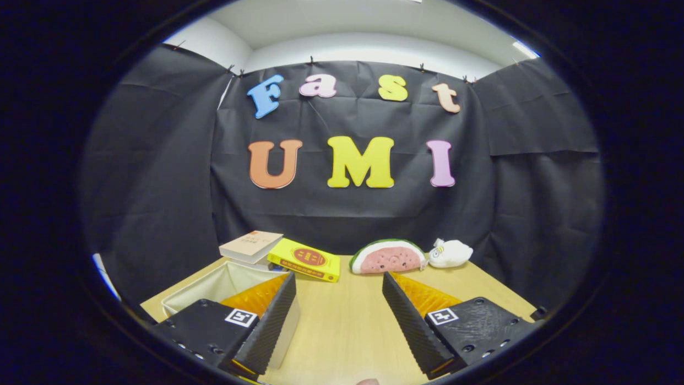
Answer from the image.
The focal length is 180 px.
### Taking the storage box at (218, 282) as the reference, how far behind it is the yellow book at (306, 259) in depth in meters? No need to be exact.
0.30

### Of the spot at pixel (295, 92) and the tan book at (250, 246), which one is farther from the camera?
spot at pixel (295, 92)

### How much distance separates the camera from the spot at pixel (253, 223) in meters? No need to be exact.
0.94

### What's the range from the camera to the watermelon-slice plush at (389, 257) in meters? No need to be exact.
0.61

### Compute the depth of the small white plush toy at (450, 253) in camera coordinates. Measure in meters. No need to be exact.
0.58

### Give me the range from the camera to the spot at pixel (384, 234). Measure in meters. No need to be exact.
0.93

